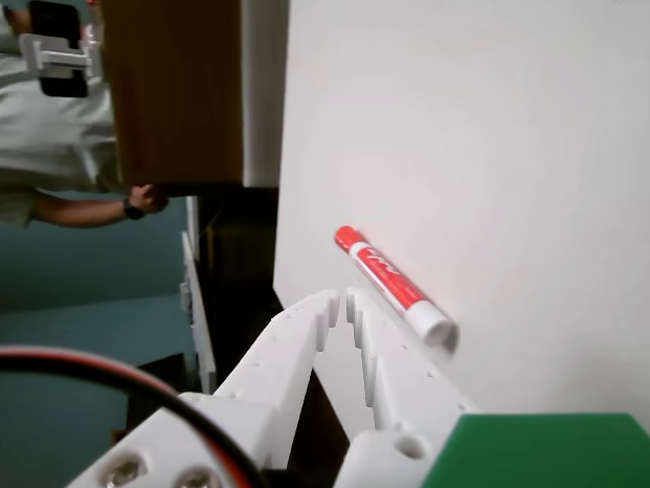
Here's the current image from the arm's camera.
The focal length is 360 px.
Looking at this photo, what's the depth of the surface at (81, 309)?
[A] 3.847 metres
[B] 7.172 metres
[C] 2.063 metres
A
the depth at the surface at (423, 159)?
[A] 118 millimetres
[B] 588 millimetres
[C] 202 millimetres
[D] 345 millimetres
C
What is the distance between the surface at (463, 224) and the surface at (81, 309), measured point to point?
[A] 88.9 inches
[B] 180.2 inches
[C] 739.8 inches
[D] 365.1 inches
B
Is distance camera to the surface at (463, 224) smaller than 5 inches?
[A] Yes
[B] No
B
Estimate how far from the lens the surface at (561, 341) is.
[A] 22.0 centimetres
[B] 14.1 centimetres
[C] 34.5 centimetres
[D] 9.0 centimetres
B
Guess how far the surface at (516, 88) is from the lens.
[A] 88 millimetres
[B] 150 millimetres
B
